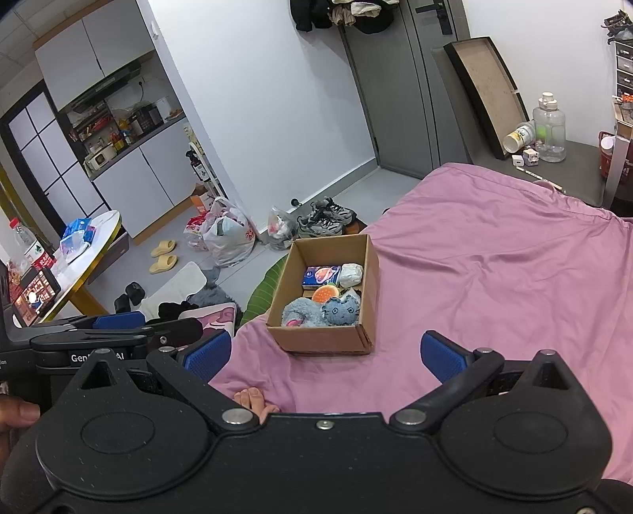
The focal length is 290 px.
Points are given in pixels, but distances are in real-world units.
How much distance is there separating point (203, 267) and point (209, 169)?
570mm

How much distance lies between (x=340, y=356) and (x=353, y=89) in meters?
1.594

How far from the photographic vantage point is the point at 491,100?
2.578ft

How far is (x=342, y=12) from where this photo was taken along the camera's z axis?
100.4 cm

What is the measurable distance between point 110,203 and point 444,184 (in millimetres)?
2480

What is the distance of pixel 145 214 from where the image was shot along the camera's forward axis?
7.280 feet

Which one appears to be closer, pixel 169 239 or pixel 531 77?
pixel 531 77

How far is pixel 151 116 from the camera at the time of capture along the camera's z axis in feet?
6.769

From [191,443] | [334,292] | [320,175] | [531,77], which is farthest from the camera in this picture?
[320,175]

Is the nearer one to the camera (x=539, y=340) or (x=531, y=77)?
(x=539, y=340)

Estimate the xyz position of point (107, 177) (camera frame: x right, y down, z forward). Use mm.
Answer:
(-1783, -684, 1872)

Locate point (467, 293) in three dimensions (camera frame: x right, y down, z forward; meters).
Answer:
(0.253, 0.057, 0.482)

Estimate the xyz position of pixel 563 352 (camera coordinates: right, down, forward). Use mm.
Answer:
(360, 137, 322)

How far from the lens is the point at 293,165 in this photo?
1549 millimetres

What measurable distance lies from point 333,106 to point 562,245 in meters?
1.429

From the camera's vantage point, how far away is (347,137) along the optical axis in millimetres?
1667

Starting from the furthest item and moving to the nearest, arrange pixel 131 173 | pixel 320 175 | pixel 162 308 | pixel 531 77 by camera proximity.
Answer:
pixel 131 173 → pixel 320 175 → pixel 162 308 → pixel 531 77

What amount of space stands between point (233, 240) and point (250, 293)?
30.3cm

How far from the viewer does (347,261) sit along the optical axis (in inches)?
23.43

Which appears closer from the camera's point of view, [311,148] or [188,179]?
[311,148]

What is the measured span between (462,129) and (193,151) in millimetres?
1396

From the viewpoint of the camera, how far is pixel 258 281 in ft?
4.638

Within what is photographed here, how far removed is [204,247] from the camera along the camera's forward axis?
1684mm
